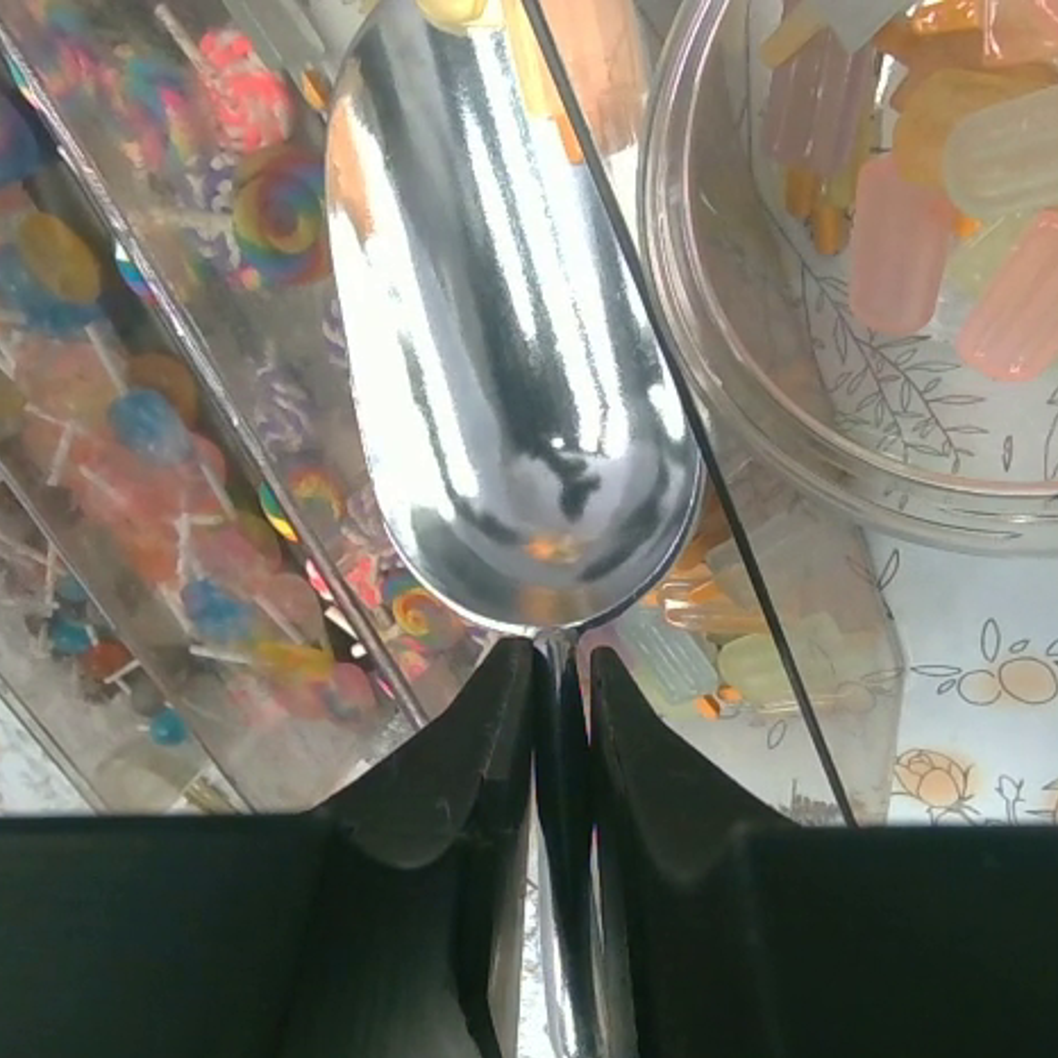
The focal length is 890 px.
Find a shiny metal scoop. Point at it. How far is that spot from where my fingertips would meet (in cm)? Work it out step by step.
Where the fingertips would meet: at (557, 661), depth ≈ 14.9 cm
Shiny metal scoop: at (525, 432), depth ≈ 14.3 cm
Ahead = object depth - fingertip depth = 14.3 - 14.9 = -0.6 cm
Right of the fingertips ≈ -0.5 cm
Down from the fingertips ≈ -3.7 cm
Total distance = √(ahead² + right² + down²) = √((-0.6)² + (-0.5)² + (-3.7)²) = 3.8 cm
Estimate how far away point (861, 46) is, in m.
0.136
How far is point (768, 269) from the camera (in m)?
0.157
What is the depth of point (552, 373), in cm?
14.2
